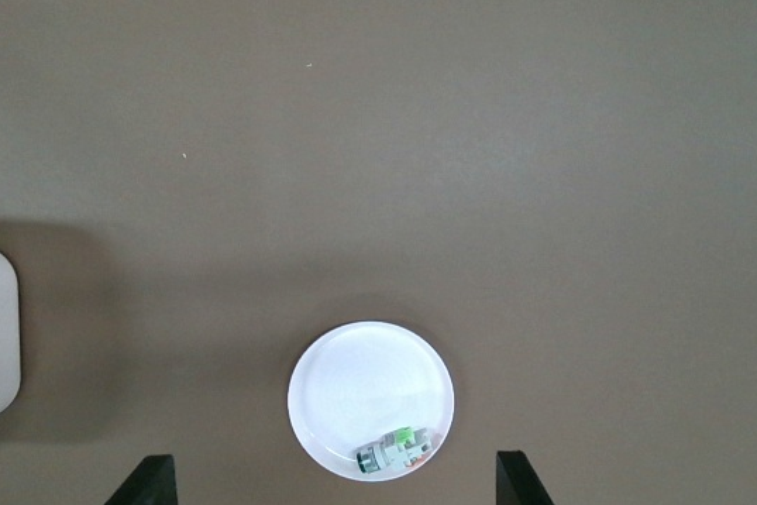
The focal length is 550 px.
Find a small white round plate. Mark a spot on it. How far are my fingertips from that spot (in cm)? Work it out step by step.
Where the fingertips would meet: pixel (336, 463), depth ≈ 16.4 cm
Small white round plate: pixel (371, 378), depth ≈ 61.3 cm
Forward = object depth - fingertip depth = 61.3 - 16.4 = 44.9 cm
Right of the fingertips ≈ 1.0 cm
Down from the fingertips ≈ 6.8 cm
Total distance = √(forward² + right² + down²) = √(44.9² + 1.0² + 6.8²) = 45.4 cm
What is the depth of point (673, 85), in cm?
57.5
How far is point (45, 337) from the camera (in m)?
0.618
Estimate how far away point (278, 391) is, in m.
0.620
